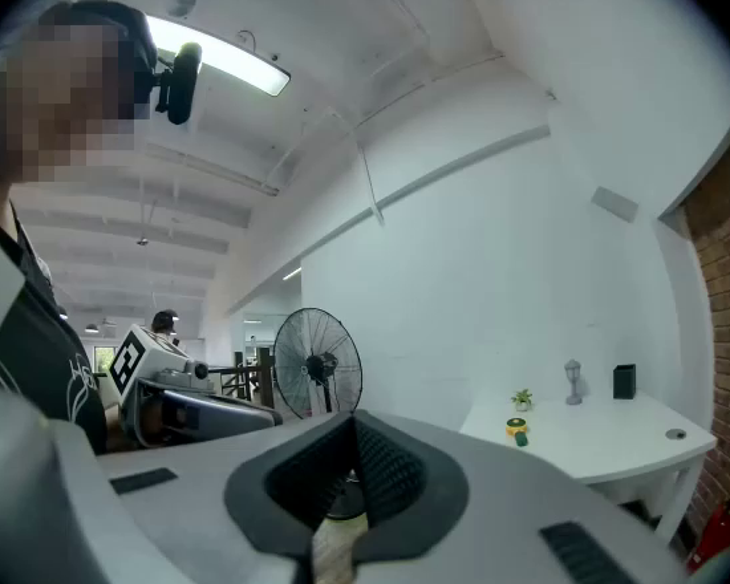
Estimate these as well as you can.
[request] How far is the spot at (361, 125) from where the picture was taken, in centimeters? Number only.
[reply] 164.1
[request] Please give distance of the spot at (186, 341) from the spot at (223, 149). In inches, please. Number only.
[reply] 164.3
